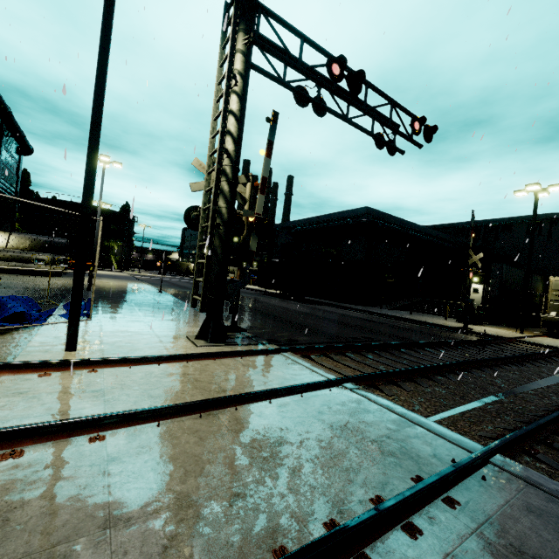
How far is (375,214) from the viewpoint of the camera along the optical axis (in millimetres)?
30594

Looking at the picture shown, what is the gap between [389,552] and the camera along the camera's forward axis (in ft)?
6.55

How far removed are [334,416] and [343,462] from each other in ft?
3.38

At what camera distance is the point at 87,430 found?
9.72ft

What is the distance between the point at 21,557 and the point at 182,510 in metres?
0.94

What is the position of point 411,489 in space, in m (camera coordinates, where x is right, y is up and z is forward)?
(1.16, -1.83, 2.44)

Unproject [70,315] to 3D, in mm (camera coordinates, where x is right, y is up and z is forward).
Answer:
(-4029, -698, 5383)

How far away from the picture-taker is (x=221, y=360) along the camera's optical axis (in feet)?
19.5

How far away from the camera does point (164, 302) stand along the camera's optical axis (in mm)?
14336

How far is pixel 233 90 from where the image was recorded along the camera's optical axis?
23.6 ft

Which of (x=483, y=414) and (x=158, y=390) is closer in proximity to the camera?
(x=158, y=390)

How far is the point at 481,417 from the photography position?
16.2 ft

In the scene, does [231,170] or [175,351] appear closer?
[175,351]

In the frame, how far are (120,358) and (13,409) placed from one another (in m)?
1.71

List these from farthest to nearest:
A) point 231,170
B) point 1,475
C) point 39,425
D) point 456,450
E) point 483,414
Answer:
point 231,170 > point 483,414 > point 456,450 > point 39,425 > point 1,475

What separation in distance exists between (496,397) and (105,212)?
65740mm

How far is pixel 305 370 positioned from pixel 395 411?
2.01 meters

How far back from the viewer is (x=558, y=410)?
16.1ft

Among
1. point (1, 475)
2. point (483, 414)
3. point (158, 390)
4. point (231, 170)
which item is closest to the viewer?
point (1, 475)

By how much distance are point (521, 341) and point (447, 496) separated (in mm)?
17254

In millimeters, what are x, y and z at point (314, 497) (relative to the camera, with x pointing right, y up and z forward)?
(308, -1894, 2430)

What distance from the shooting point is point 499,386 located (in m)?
7.11

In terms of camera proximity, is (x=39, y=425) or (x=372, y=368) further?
(x=372, y=368)
